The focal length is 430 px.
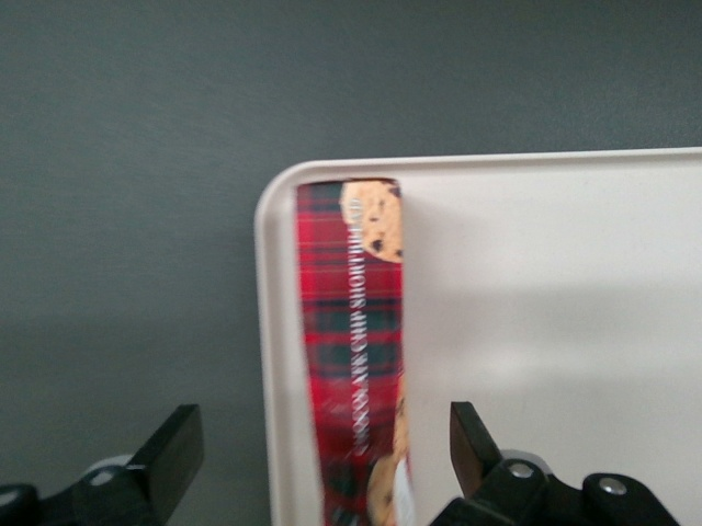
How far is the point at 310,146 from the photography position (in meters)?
0.23

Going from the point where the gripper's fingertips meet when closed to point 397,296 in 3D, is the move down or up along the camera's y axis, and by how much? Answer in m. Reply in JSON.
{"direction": "up", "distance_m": 0.042}

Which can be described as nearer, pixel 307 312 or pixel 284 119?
pixel 307 312

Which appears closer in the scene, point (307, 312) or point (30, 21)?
point (307, 312)

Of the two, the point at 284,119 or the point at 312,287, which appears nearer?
the point at 312,287

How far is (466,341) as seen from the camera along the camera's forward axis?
241mm

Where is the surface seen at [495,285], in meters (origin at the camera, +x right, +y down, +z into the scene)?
(0.079, 0.009, 0.238)

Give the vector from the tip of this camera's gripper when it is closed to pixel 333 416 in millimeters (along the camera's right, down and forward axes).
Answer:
(5, 2, -8)

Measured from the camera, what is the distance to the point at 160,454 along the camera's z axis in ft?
0.38

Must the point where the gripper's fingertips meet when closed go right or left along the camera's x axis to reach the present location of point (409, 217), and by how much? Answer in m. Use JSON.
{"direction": "right", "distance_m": 0.043}

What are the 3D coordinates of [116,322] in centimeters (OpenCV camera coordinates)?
(-13.6, 3.1, 24.3)

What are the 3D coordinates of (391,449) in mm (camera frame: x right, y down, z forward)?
(14, 69, 161)

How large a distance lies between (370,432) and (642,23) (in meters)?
0.26

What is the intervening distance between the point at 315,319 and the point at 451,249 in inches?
4.36

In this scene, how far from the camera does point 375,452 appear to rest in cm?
15.7

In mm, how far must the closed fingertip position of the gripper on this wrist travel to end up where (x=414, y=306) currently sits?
94

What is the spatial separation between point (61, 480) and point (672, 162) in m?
0.39

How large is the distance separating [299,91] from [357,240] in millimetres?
124

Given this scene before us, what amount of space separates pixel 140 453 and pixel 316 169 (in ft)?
0.53

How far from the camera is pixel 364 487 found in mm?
158

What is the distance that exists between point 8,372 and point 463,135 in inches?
11.55

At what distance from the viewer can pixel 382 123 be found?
234 mm

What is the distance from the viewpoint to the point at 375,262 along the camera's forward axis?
15.1 centimetres

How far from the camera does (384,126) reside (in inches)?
9.20

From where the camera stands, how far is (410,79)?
0.761ft
